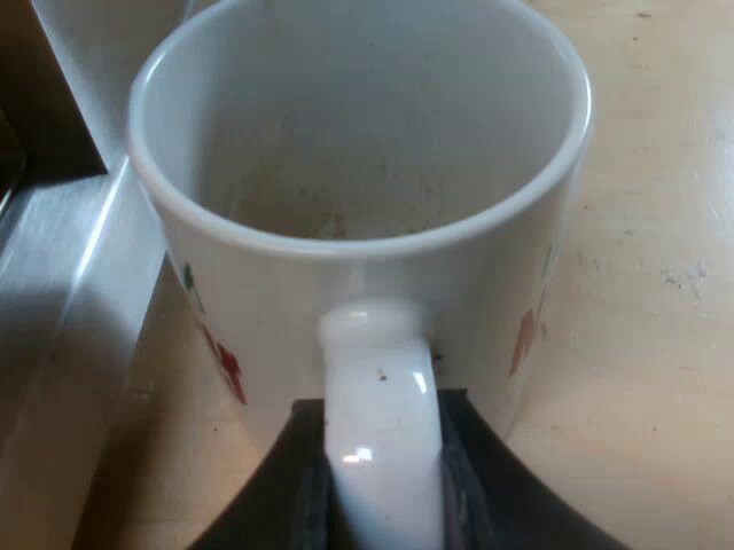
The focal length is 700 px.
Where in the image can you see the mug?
(367, 149)

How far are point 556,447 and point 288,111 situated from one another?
4.26 inches

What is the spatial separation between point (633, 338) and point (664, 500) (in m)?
0.048

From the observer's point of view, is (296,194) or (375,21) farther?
(296,194)

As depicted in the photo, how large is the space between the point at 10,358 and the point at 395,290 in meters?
0.089

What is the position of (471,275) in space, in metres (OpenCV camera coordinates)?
(0.016, -0.002, 0.115)

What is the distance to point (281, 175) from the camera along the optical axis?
0.172m

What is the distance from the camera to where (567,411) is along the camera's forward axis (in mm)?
188

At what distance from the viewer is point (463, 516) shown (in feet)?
0.260

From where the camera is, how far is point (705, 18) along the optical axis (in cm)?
30.7

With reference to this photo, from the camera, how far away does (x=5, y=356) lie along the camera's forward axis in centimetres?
14.8

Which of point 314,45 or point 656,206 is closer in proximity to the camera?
point 314,45

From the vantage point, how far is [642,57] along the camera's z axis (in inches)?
11.50

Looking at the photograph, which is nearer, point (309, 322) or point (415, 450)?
point (415, 450)

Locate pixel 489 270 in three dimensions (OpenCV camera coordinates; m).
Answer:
(0.019, -0.003, 0.117)

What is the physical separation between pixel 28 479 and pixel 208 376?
2.72 inches

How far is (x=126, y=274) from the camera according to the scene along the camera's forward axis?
182 mm

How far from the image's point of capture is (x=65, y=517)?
151 millimetres
